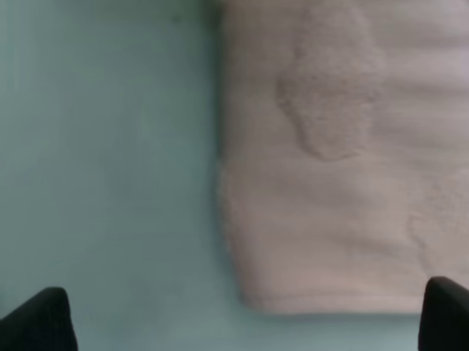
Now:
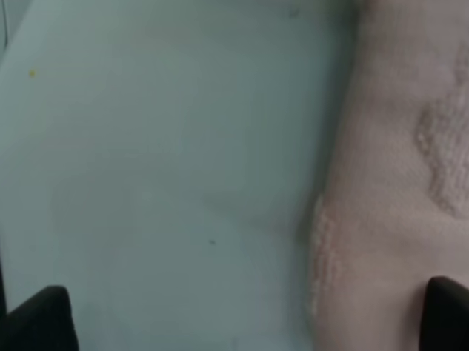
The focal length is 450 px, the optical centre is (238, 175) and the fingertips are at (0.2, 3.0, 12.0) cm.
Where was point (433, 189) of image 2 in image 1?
[300, 141]
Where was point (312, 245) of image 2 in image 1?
[218, 197]
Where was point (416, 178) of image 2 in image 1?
[286, 133]
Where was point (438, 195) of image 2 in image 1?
[305, 144]
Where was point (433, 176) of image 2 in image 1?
[297, 130]
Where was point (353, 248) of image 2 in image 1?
[248, 194]
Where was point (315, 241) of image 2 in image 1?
[219, 194]
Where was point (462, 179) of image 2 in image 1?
[319, 129]
